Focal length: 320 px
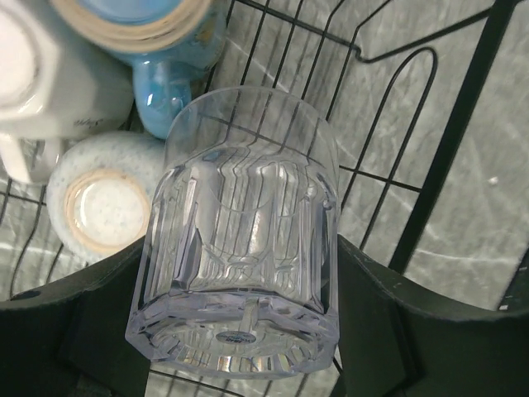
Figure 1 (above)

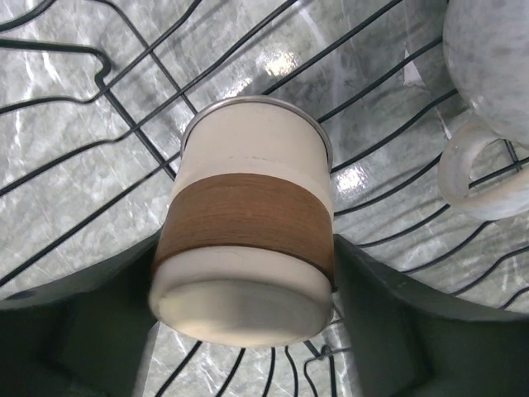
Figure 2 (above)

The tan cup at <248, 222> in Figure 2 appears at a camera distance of 10 centimeters.
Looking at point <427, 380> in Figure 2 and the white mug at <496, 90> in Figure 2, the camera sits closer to point <427, 380> in Figure 2.
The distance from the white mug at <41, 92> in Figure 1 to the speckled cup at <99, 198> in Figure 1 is 6 centimeters.
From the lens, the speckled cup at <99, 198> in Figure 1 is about 19 centimeters away.
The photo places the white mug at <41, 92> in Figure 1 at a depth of 16 centimeters.
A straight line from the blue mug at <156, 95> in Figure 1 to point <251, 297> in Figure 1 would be 13 centimeters long.
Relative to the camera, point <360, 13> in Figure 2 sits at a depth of 17 centimeters.
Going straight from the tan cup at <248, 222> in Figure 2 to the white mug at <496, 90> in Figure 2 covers 9 centimeters.
